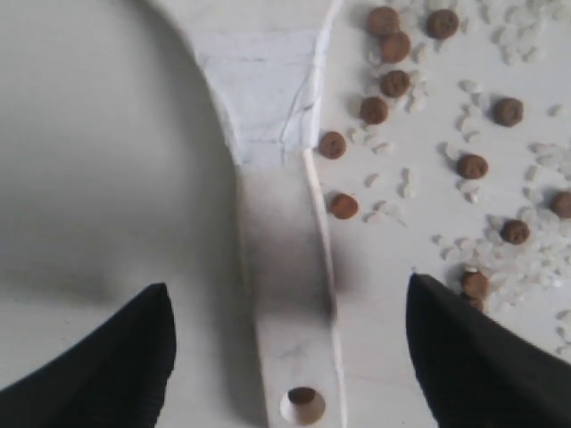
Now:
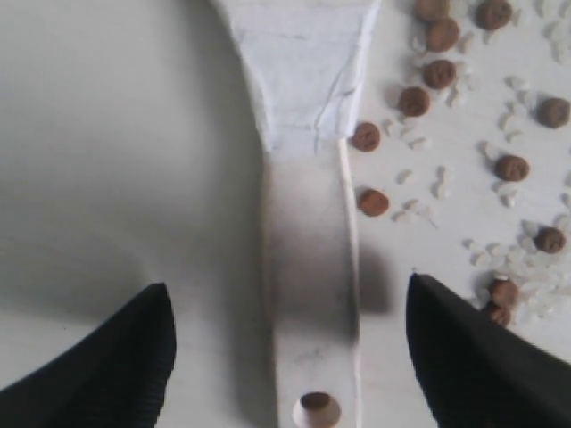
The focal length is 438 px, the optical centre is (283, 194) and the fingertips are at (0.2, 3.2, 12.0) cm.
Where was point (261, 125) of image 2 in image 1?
[230, 141]
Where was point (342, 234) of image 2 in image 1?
[314, 237]
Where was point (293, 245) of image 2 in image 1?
[270, 250]
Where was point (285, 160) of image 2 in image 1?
[256, 172]
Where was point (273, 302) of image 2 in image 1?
[254, 303]
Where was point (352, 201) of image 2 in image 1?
[322, 206]
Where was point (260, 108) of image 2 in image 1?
[228, 126]
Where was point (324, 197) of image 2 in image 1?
[294, 204]
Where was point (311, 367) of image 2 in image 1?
[295, 363]
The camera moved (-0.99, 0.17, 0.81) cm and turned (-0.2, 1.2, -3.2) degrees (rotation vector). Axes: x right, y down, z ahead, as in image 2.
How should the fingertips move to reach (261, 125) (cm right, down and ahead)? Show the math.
Match in image 1: (230, 141)
Lens distortion: small
Corrected for the turn = (230, 141) rotated by (0.2, -1.2, 3.2) degrees = (224, 136)
Disparity in x = 224 − 261 = -37 px
Pixels from centre = 224 − 283 = -59 px
Depth = (focal length × move right − pixels from centre × move ahead) ÷ disparity = (438 × (-0.99) − (-59) × 0.81) ÷ (-37) = (-433.62 − (-47.79)) ÷ (-37) = -385.83 ÷ (-37) = 10.4 cm
Right of the camera = (x − centre x) × depth ÷ focal length = (261 − 283) × 10.4 ÷ 438 = -0.5 cm
Down from the camera = (y − centre y) × depth ÷ focal length = (125 − 194) × 10.4 ÷ 438 = -1.6 cm
Offset = (right, down, depth) − fingertips = (-0.5, -1.6, 10.4) − (0.2, 3.2, 12.0) = (-0.7, -4.8, -1.6) cm
Between the fingers? no
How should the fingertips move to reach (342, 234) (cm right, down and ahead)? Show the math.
Match in image 1: (314, 237)
Lens distortion: small
Corrected for the turn = (314, 237) rotated by (0.2, -1.2, 3.2) degrees = (302, 237)
Disparity in x = 302 − 342 = -40 px
Pixels from centre = 302 − 283 = 19 px
Depth = (focal length × move right − pixels from centre × move ahead) ÷ disparity = (438 × (-0.99) − 19 × 0.81) ÷ (-40) = (-433.62 − 15.39) ÷ (-40) = -449.01 ÷ (-40) = 11.2 cm
Right of the camera = (x − centre x) × depth ÷ focal length = (342 − 283) × 11.2 ÷ 438 = 1.5 cm
Down from the camera = (y − centre y) × depth ÷ focal length = (234 − 194) × 11.2 ÷ 438 = 1.0 cm
Offset = (right, down, depth) − fingertips = (1.5, 1.0, 11.2) − (0.2, 3.2, 12.0) = (1.3, -2.2, -0.8) cm
Between the fingers? no
